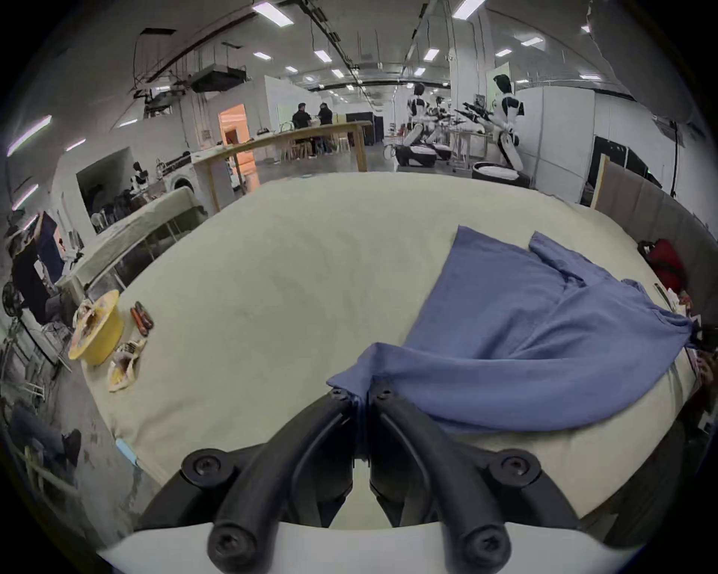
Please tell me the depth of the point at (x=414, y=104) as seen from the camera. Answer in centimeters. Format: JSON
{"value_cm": 246.9}

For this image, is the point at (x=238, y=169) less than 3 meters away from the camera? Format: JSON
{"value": true}

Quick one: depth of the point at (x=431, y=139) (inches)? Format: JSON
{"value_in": 148.0}

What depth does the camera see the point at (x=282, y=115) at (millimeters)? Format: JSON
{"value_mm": 5070}

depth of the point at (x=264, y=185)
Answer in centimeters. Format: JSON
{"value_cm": 96.5}

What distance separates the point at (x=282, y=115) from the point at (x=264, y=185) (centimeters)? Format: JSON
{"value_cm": 673.8}

